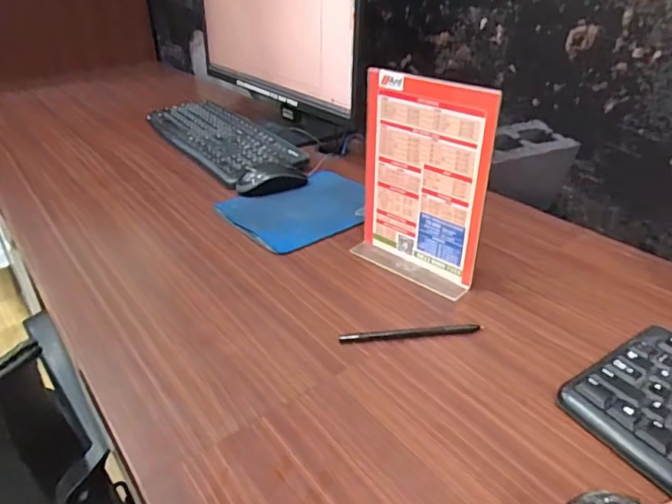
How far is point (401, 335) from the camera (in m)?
0.486
